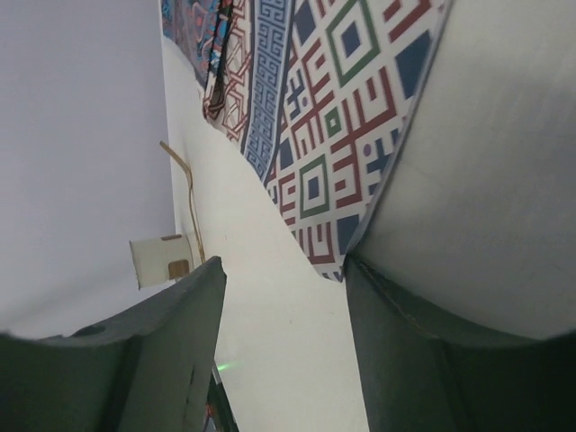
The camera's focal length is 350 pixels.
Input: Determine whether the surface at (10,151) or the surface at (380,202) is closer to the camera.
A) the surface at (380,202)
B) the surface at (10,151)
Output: A) the surface at (380,202)
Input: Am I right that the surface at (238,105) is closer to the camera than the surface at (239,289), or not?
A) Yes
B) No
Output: A) Yes
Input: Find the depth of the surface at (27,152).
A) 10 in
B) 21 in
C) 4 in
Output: B) 21 in
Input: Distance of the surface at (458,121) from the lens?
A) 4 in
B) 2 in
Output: A) 4 in
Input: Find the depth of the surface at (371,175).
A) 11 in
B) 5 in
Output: B) 5 in
